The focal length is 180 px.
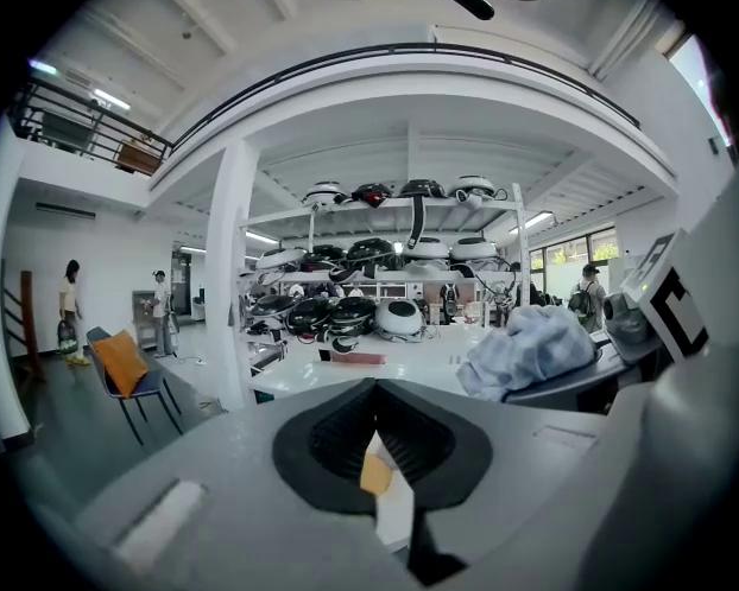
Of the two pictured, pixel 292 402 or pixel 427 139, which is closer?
pixel 292 402

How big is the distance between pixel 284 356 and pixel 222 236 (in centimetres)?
130.0

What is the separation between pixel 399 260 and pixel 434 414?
1100 mm

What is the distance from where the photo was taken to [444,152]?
152.8 cm

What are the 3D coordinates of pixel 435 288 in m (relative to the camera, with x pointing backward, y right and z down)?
(-5.072, 1.935, -0.191)

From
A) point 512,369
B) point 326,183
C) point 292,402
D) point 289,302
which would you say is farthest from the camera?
point 289,302

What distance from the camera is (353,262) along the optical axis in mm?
1040

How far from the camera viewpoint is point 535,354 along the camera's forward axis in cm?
11.6

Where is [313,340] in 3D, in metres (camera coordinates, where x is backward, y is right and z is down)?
(-1.059, -0.346, 0.274)

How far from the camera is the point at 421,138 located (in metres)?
1.373

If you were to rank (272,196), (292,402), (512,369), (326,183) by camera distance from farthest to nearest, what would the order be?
(272,196), (326,183), (512,369), (292,402)

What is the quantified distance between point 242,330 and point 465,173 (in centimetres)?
287.2

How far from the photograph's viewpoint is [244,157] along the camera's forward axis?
1.090m

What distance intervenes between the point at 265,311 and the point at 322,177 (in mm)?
1914

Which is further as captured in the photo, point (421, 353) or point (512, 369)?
point (421, 353)

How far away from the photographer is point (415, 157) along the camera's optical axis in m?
1.495

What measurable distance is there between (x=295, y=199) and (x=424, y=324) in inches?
107.84

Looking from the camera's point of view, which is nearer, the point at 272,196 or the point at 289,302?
the point at 289,302

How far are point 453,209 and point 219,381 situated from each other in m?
2.131

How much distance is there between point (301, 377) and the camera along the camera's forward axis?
4.403ft

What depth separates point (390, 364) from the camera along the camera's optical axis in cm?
160.2

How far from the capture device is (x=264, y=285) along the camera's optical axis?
103.1 cm

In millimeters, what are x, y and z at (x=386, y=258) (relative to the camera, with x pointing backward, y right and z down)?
(-1068, 104, -228)
